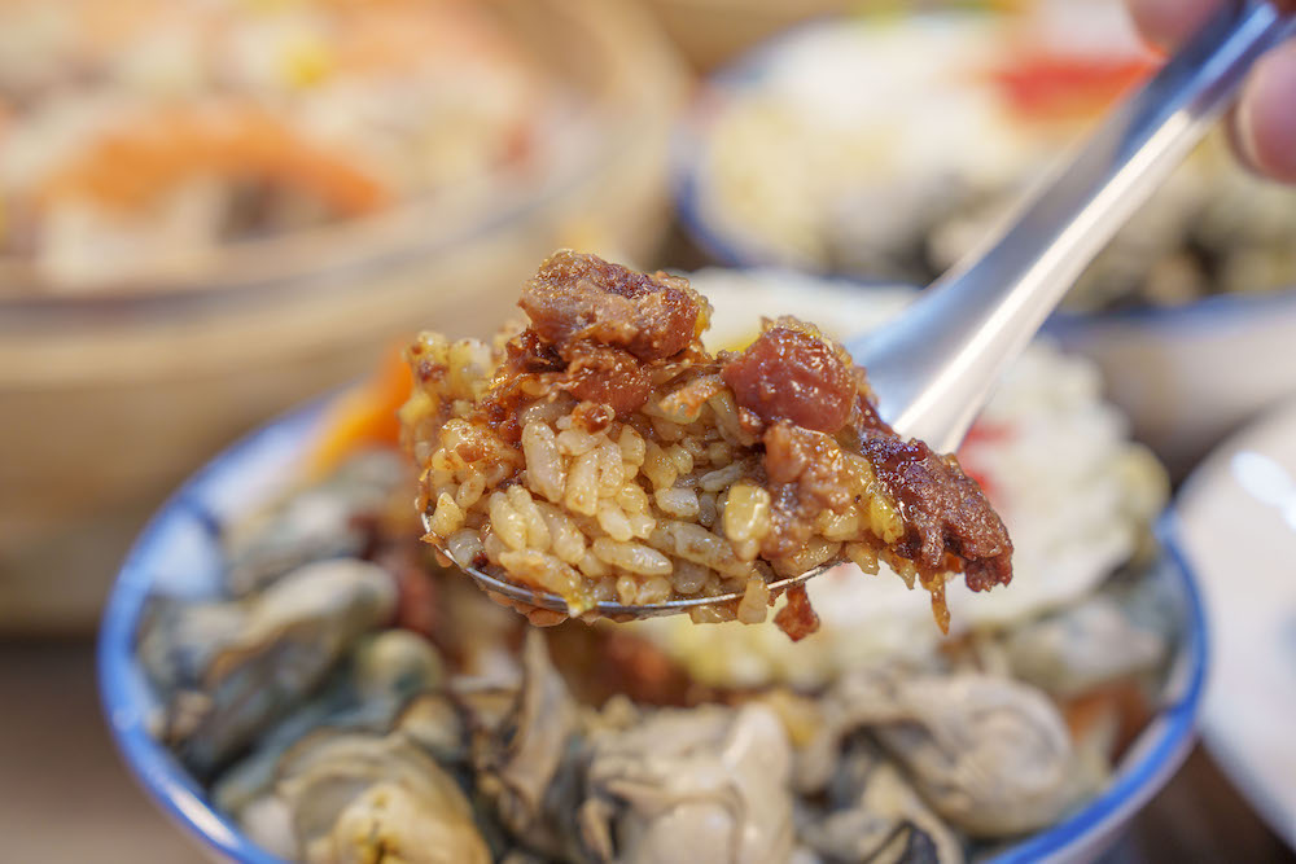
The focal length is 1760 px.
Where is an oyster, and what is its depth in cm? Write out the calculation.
Location: (968, 745)
Opposite edges: (831, 691), (1090, 792)
Size in pixels = sqrt((1090 - 831)**2 + (792 - 691)**2) = 278 px
Actual size ~ 3.5 cm
Distance from the camera = focal length * actual size / size in pixels = 1760 * 3.5 / 278 = 22.2 cm
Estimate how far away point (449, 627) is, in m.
0.249
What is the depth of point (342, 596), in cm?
23.4
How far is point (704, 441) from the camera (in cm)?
20.0
